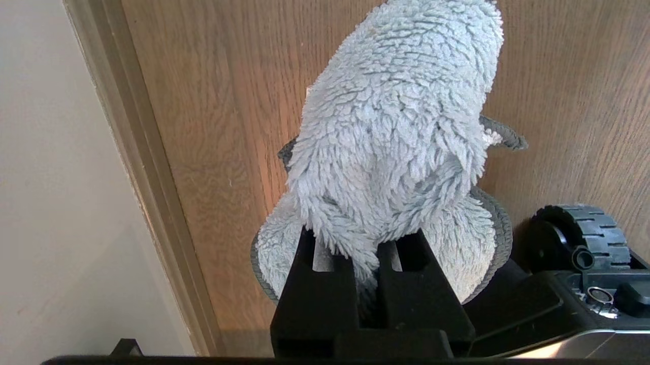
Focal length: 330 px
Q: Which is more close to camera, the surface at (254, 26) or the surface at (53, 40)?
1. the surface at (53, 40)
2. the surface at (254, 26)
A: 1. the surface at (53, 40)
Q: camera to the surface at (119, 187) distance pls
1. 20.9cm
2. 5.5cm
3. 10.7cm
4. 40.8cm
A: 4. 40.8cm
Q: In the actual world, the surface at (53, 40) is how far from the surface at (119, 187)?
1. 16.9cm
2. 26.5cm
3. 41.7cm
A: 1. 16.9cm
